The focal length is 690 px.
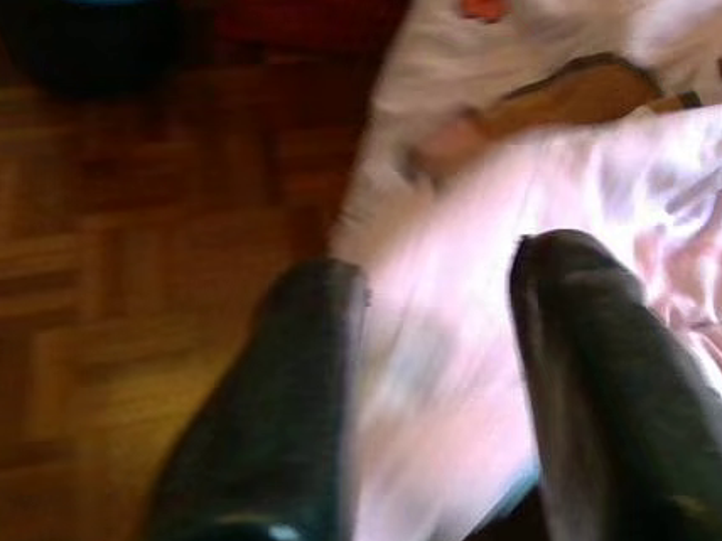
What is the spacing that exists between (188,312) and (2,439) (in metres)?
0.254

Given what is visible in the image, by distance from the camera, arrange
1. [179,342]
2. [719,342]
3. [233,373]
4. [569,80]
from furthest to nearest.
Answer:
[179,342] → [569,80] → [719,342] → [233,373]

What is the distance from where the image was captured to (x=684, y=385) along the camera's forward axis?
0.200 ft

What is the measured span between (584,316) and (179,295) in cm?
81.7

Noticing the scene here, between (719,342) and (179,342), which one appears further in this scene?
(179,342)

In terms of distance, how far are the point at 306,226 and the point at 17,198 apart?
37.1 cm

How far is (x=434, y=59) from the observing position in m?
0.529

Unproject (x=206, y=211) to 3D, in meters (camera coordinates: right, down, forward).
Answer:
(-0.195, -0.076, 0.880)

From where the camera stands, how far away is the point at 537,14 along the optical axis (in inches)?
19.74

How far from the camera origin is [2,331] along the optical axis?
862 mm

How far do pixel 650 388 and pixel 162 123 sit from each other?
0.941 meters

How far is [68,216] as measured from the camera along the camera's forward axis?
89.0 centimetres

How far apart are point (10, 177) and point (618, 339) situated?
3.205 feet

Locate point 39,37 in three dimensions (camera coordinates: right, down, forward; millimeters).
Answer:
(-407, -298, 888)

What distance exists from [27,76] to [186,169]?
0.279 metres

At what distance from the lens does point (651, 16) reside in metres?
0.421

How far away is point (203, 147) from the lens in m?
0.913

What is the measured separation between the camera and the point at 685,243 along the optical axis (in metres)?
0.395

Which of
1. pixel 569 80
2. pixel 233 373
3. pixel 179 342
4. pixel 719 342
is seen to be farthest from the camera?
pixel 179 342

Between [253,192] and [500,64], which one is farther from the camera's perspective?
[253,192]

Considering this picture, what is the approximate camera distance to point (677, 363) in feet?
0.208

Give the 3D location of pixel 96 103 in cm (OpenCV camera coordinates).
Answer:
(-35.8, -22.9, 94.7)
